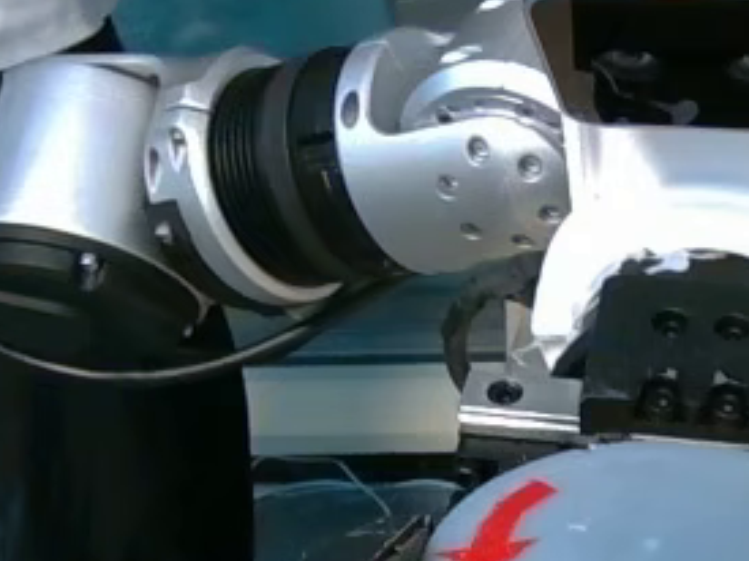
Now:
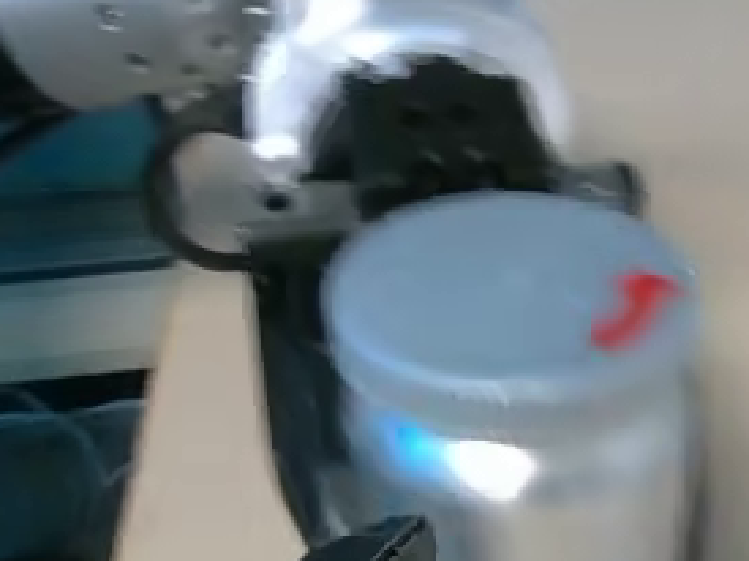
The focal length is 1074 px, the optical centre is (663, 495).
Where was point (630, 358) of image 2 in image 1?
moved
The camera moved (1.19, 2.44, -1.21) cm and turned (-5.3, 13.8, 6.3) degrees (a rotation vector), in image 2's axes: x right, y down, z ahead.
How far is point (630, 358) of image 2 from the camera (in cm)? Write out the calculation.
Match in image 1: it moved, so can't triangulate
Depth by eye: about 13.4 cm
